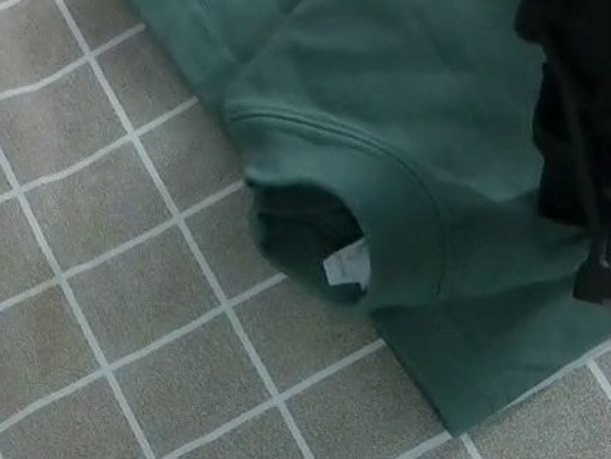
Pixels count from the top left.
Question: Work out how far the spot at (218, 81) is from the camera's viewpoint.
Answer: Approx. 18.9 inches.

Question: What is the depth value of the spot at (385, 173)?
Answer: Approx. 15.5 inches.

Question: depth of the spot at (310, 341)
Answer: Approx. 17.4 inches.

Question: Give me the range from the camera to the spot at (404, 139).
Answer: Approx. 16.7 inches.

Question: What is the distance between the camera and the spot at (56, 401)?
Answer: Approx. 17.7 inches.

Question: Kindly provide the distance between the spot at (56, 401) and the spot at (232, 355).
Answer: Approx. 2.5 inches.

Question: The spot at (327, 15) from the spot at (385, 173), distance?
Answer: Approx. 3.2 inches.

